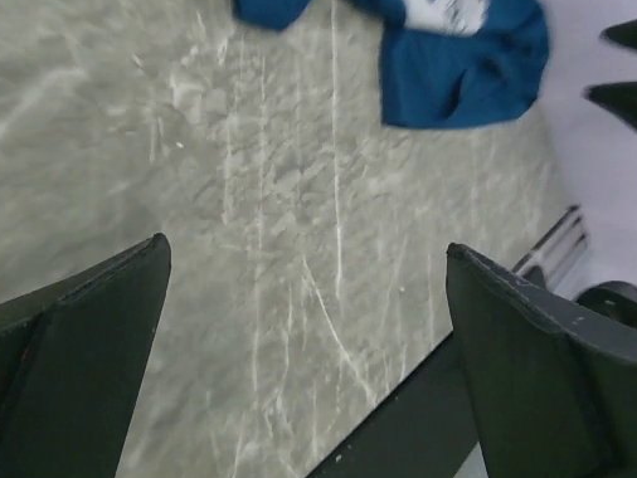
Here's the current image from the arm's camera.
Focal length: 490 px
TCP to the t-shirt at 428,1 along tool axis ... 363 mm
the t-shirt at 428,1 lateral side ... Right
